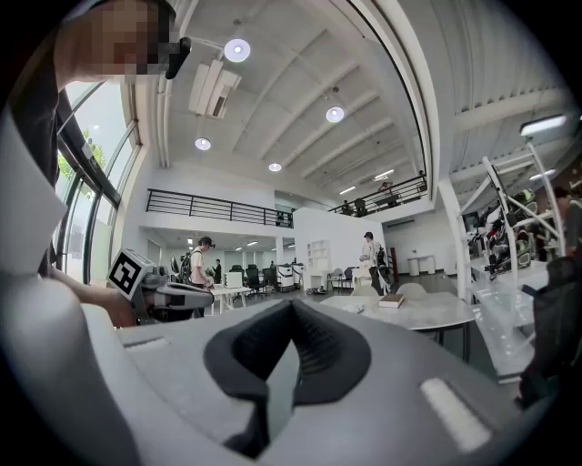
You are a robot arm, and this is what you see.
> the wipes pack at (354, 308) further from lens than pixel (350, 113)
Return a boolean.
False
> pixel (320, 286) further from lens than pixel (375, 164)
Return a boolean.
False
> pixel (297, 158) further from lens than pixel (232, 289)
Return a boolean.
True
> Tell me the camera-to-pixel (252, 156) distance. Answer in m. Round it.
6.3 m
